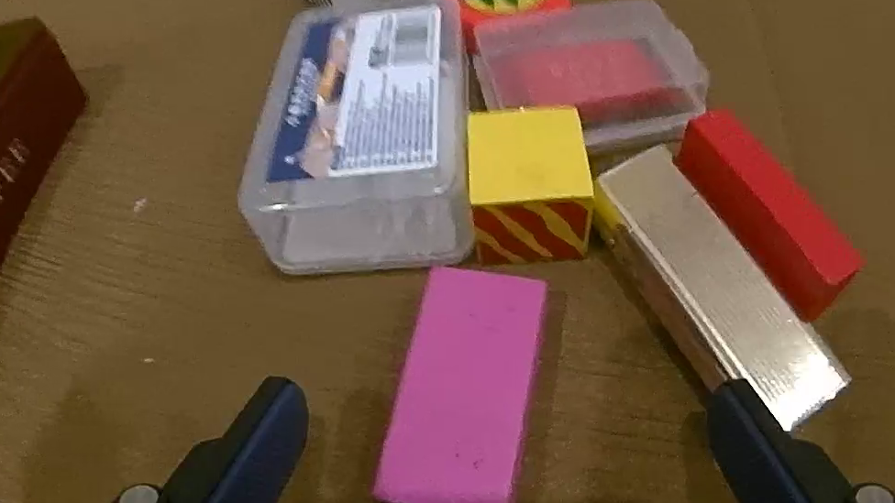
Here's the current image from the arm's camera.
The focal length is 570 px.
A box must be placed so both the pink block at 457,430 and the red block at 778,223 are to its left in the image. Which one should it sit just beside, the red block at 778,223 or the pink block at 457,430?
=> the red block
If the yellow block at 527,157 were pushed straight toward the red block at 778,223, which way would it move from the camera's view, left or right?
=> right
